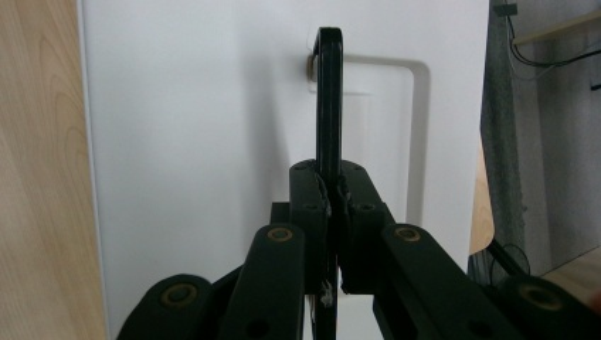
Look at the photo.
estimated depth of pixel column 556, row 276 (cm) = 149
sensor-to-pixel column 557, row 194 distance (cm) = 150
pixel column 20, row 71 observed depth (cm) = 25
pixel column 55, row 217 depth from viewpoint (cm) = 26
